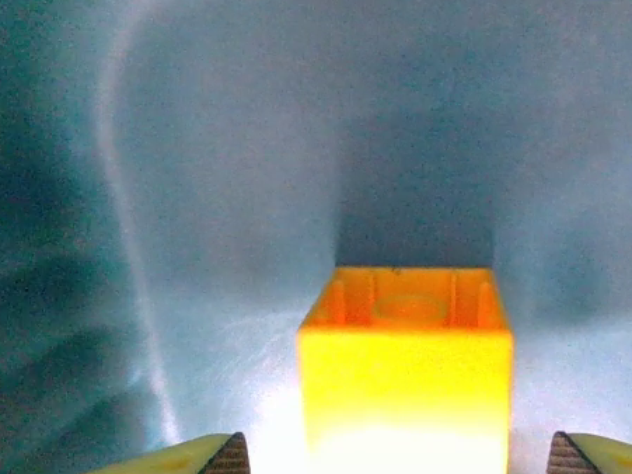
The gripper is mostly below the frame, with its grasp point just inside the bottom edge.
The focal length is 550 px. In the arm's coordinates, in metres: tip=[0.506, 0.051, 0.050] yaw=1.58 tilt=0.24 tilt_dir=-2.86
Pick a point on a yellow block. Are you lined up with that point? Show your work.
Yellow block: at (405, 349)
Where the gripper would land: (398, 460)
Gap right in the image ≈ 0.001 m
Gap up in the image ≈ 0.022 m
Image right, in the arm's axes = (cos(yaw), sin(yaw)) = (cos(1.58), sin(1.58)) = (-0.009, 1.000)
Image up, in the arm's axes = (-sin(yaw), cos(yaw)) = (-1.000, -0.009)
Move = gap right * image right + gap up * image up = 0.001 * (-0.009, 1.000) + 0.022 * (-1.000, -0.009) = (-0.022, 0.001) m
Goal = tip + move = (0.506, 0.051) + (-0.022, 0.001) = (0.484, 0.052) m
Length of the move = sqrt((-0.022)^2 + 0.001^2) = 0.022 m
Lined up (within 0.02 m)? 0.022 >= 0.02, so no
